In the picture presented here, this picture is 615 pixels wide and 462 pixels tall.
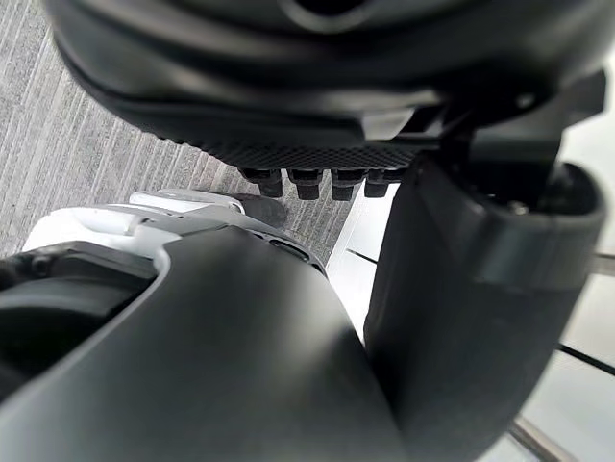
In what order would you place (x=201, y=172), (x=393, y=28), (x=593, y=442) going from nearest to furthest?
(x=393, y=28), (x=593, y=442), (x=201, y=172)

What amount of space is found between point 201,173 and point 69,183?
233 mm

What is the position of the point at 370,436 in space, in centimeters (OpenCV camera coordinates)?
(1.0, 4.0, 6.0)

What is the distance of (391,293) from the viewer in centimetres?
6.5

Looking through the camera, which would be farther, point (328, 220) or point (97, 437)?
point (328, 220)

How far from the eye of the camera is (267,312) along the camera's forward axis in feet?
0.238

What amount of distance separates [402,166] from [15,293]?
0.100 m

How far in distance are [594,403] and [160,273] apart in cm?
18.1

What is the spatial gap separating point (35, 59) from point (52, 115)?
0.328ft

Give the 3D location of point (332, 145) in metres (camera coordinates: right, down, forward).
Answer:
(0.003, -0.023, 0.065)

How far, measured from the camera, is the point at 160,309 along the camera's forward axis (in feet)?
0.201

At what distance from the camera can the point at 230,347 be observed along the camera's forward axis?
6.0 centimetres

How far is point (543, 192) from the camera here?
0.051m

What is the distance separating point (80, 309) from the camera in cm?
6.6

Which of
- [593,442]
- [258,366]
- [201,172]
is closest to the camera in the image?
[258,366]

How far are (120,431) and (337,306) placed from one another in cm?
5.9

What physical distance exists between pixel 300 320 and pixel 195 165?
567 mm

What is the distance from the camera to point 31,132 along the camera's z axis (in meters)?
0.503

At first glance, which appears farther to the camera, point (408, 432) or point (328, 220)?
point (328, 220)

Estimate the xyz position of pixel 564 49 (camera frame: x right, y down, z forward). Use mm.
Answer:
(34, -28, 40)

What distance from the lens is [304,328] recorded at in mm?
72

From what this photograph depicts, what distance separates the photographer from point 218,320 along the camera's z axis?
0.213 feet

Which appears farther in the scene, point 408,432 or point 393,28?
point 408,432
